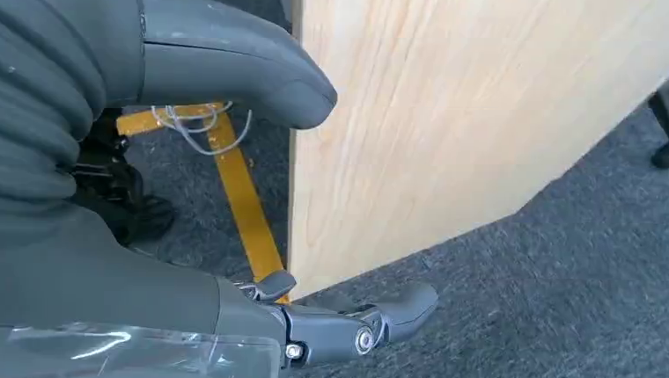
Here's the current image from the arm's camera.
From where this photo was taken, how far away is point [570, 159], in m? Answer: 0.695m.
Order point [567, 130] and point [570, 200] by distance to the camera: which is closest? Answer: Point [567, 130].
Point [430, 170] and point [570, 159]: distance, in m? Answer: 0.390m.
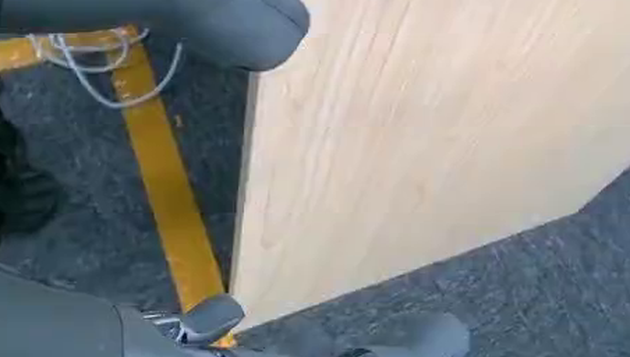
From where this photo was taken, how far away is point [337, 78], in m? Answer: 0.360m.
Order point [563, 333] and point [255, 275] by distance to the camera: which is closest? Answer: Point [255, 275].
Point [337, 78] and point [618, 122]: distance, in m? Answer: 0.408m.
